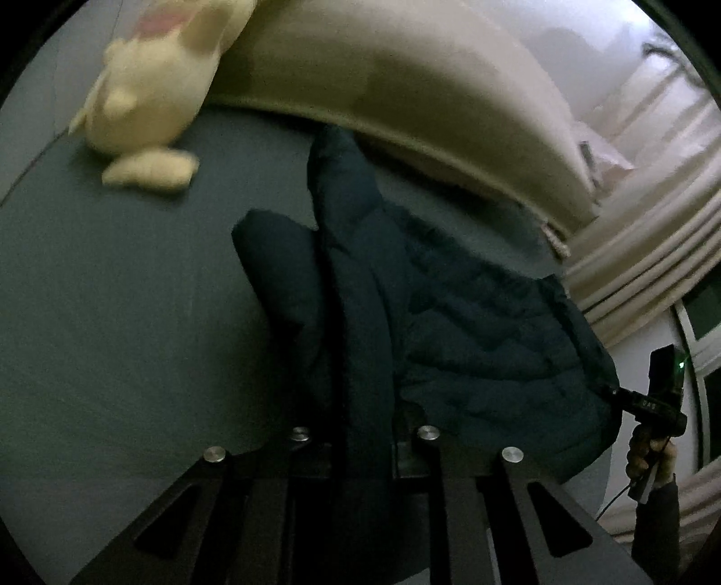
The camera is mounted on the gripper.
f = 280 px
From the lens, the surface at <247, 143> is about 33.4 cm away.
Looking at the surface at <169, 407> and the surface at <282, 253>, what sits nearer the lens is the surface at <282, 253>.
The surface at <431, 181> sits 56.0 cm from the camera.
